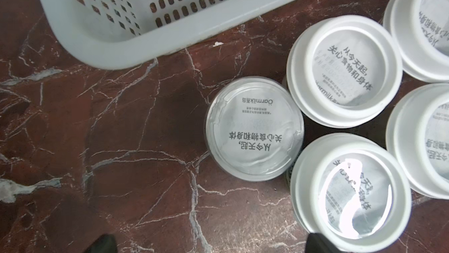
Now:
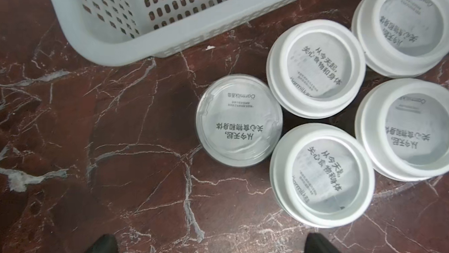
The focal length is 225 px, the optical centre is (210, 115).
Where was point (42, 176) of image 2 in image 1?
[33, 186]
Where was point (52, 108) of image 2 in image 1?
[43, 110]
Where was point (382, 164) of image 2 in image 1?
[417, 181]
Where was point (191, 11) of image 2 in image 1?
[197, 3]
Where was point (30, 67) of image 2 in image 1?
[17, 64]
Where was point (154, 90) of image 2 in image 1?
[157, 90]
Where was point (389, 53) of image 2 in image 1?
[429, 55]
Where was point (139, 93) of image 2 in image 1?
[140, 94]
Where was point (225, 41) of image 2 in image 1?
[234, 37]
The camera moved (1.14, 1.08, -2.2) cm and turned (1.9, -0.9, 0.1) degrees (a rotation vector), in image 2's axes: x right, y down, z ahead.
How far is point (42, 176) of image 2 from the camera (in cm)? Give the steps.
Same point in image 1: (33, 186)
Lens distortion: small, but non-square pixels can throw off triangulation
Depth ≈ 24.4 cm
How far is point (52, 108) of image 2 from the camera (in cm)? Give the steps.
Same point in image 1: (43, 110)
Lens distortion: small
Without the rotation = (43, 110) rotated by (-1.9, 0.9, -0.1) degrees = (48, 118)
Parallax in y = 118 − 108 = 10 px
Pixels from centre = 118 − 115 = 3 px
Depth = (focal length × move down − pixels from centre × move ahead) / parallax = (225 × 1.08 − 3 × (-2.2)) / 10 = (243 − (-6.6)) / 10 = 249.6 / 10 = 25.0 cm
